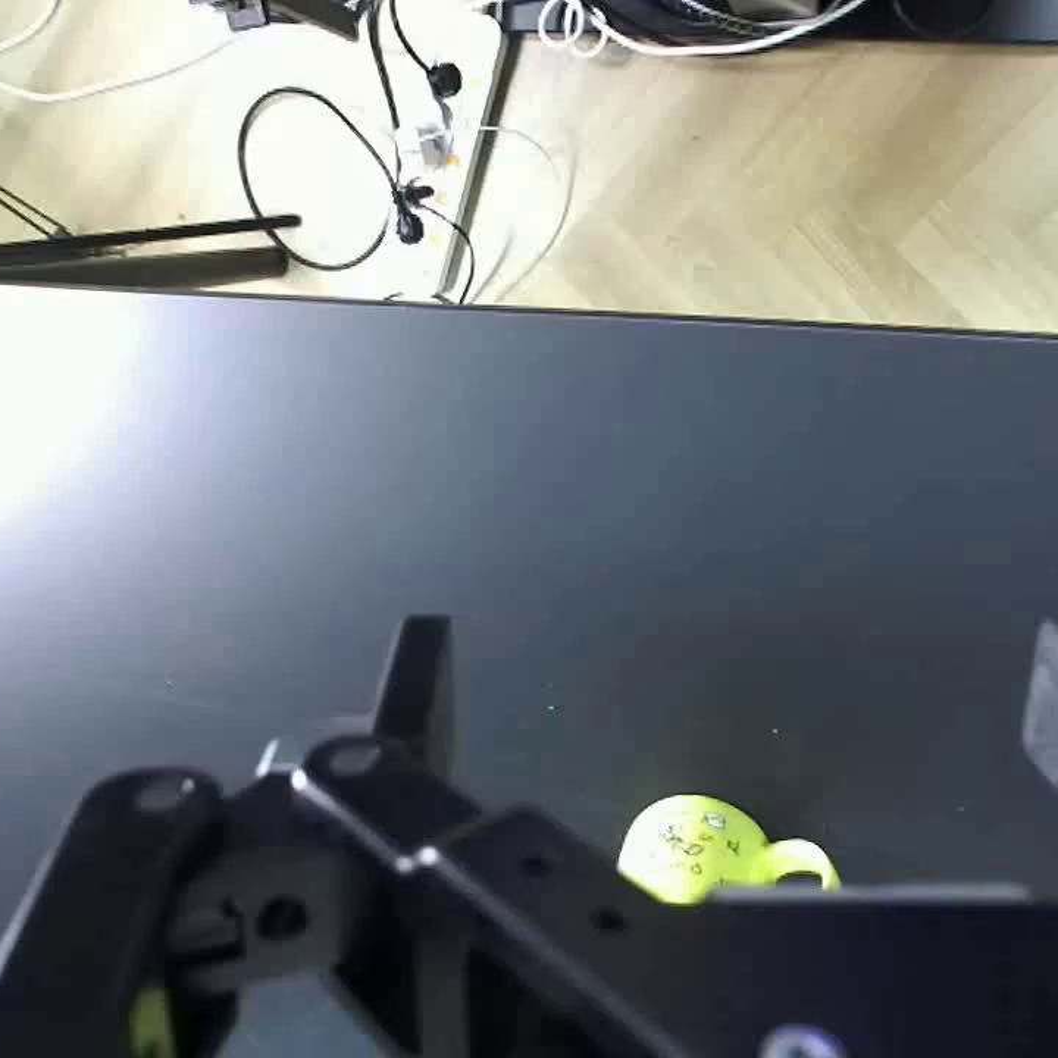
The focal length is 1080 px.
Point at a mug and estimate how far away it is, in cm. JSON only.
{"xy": [684, 850], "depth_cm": 53.7}
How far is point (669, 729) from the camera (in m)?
0.584
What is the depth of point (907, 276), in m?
1.246
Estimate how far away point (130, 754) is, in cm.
67.6
